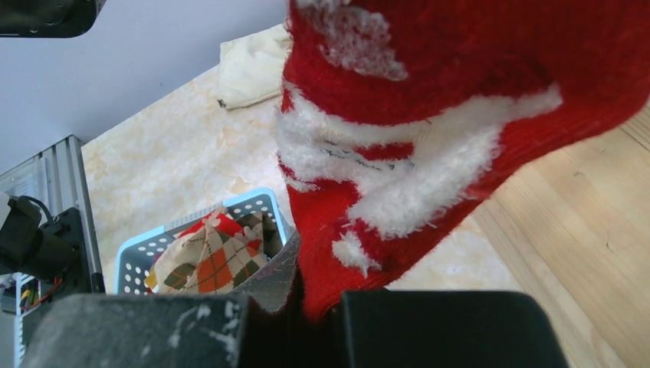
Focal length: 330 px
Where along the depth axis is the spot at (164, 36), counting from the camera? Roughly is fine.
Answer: 663 mm
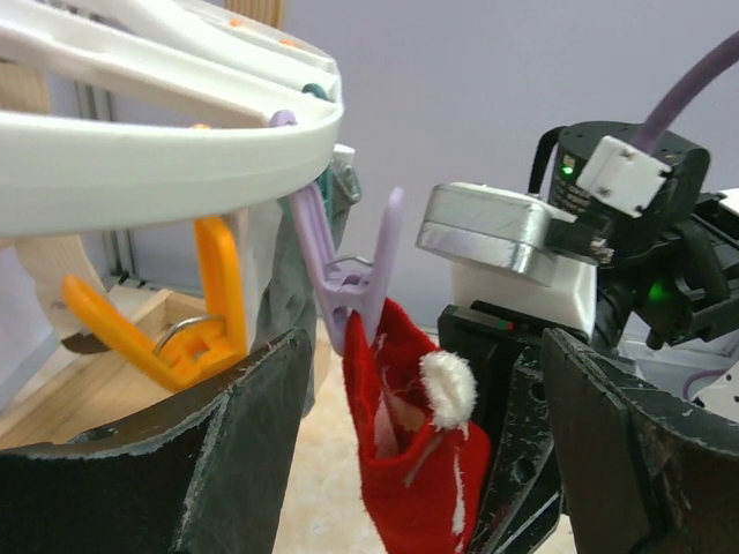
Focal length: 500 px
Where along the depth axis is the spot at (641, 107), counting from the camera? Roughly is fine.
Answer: 608 mm
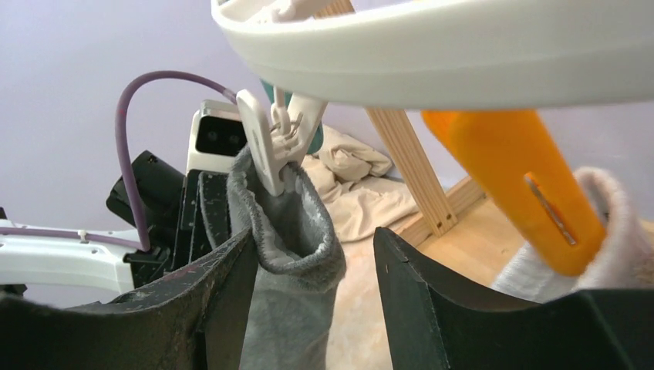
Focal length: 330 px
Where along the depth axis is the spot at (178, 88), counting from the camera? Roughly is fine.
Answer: 822 mm
